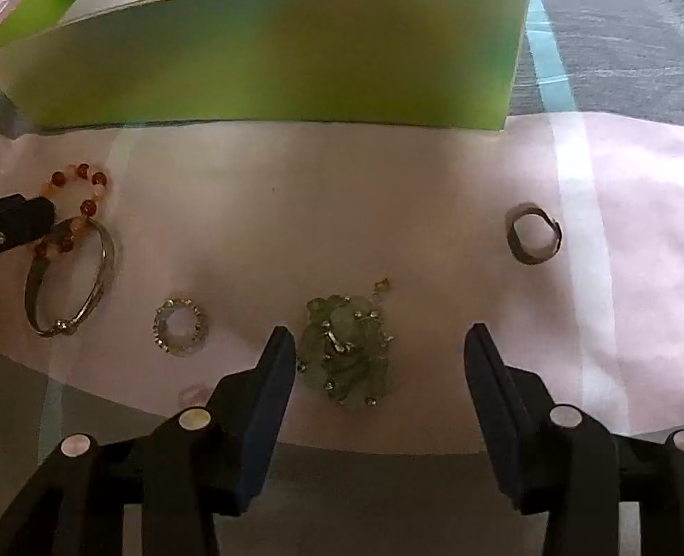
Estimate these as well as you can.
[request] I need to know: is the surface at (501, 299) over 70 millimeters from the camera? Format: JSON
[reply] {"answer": true}
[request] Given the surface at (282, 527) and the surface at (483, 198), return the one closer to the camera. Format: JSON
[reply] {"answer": "surface at (282, 527)"}
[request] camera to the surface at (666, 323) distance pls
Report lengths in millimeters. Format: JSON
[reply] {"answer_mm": 121}
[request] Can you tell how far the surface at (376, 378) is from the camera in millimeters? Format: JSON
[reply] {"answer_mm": 136}
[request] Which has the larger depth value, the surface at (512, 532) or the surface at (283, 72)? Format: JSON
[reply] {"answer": "surface at (283, 72)"}
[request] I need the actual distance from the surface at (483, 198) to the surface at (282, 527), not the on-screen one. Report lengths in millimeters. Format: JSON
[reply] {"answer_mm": 135}
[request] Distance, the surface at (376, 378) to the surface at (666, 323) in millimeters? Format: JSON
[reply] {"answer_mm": 106}
